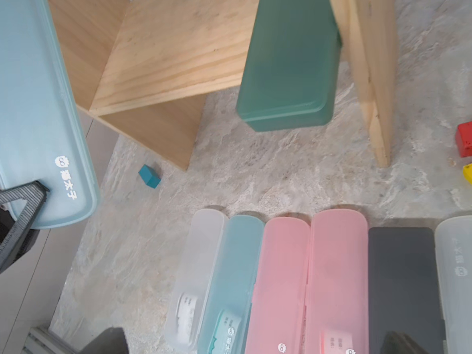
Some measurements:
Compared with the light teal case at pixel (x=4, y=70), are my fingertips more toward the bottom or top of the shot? bottom
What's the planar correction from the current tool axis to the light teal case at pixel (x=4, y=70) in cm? left: 21.4; up: 6.9
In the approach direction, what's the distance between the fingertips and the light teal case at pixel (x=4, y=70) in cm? 18.4
